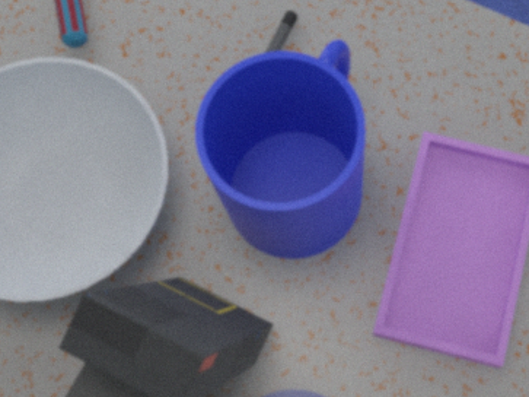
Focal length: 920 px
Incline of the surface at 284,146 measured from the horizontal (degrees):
0°
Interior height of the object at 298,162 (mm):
109 mm
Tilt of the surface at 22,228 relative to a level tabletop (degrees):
6°
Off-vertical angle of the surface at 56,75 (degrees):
19°
